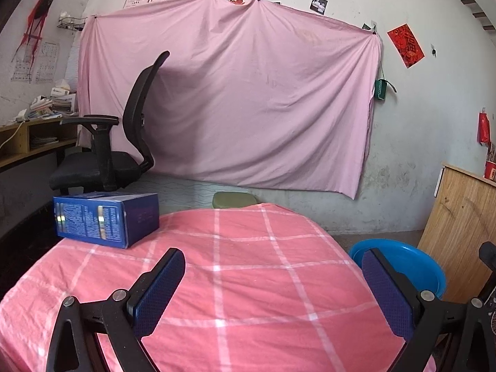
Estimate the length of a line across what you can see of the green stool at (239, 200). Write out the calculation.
Physical size ≈ 22.9 cm
Endpoints: (212, 200), (256, 200)
Apparent size = 256 - 212 = 44 px
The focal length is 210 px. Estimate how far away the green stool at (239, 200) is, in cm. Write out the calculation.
Depth = focal length × physical size / apparent size = 210 × 22.9 / 44 = 109.3 cm
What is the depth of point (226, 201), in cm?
103.1
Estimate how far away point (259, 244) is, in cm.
35.5
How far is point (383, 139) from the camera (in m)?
1.291
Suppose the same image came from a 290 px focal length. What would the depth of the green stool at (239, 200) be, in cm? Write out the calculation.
Depth = focal length × physical size / apparent size = 290 × 22.9 / 44 = 150.9 cm
